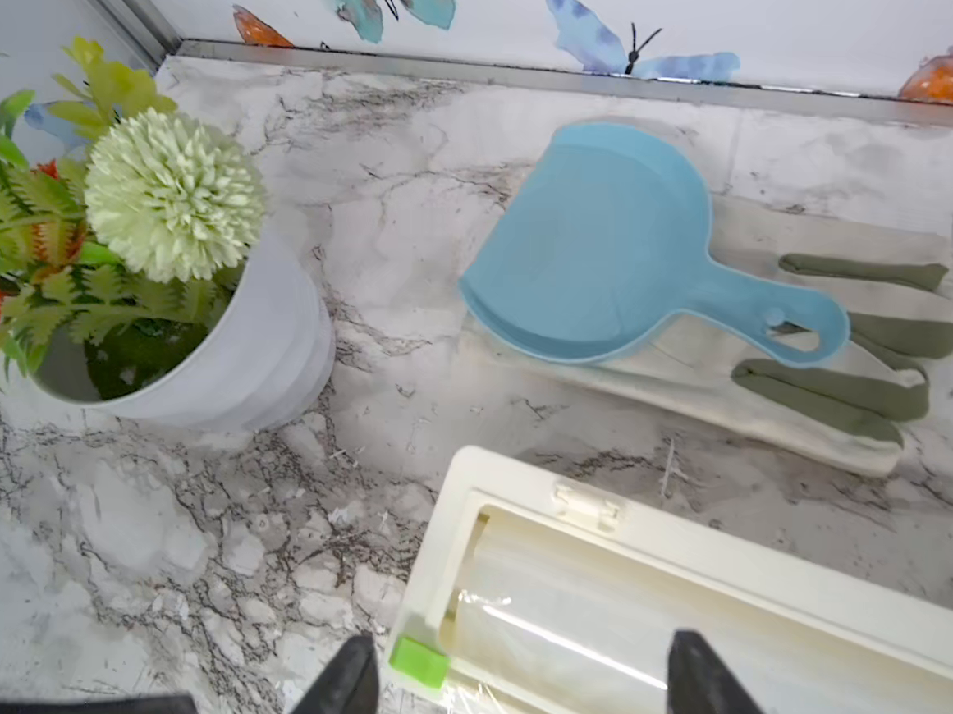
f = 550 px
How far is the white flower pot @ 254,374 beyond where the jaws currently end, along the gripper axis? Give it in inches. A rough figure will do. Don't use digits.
seven inches

